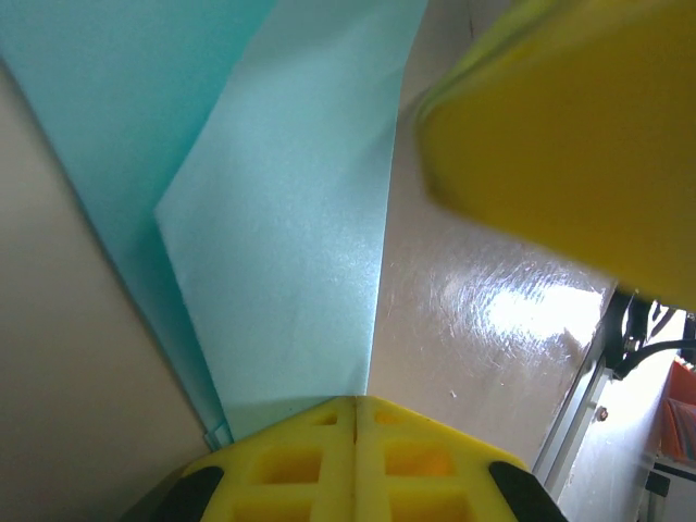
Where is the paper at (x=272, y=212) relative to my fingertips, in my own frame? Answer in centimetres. left by 1.4; up by 4.8; back by 0.1
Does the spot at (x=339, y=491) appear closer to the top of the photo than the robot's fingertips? no
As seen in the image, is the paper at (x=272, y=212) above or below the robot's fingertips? above
